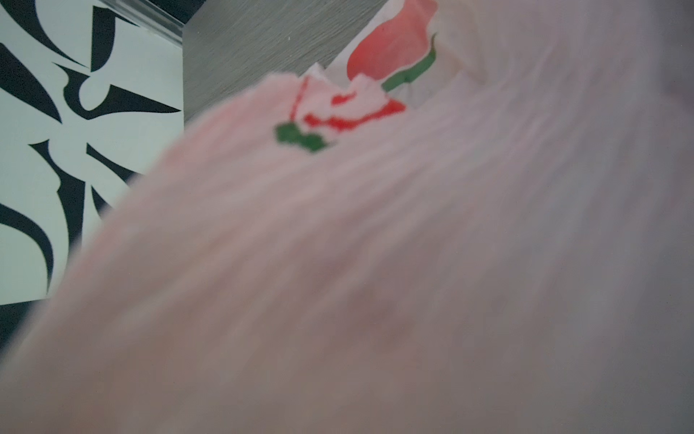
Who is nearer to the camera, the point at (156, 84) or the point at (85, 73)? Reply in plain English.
The point at (85, 73).
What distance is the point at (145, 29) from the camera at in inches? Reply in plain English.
It's roughly 18.5 inches from the lens.
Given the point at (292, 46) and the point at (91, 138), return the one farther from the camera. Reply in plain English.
The point at (91, 138) is further.
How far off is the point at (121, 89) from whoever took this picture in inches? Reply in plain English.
Looks like 17.2 inches.
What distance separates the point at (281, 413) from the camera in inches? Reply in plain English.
Maybe 3.2 inches.
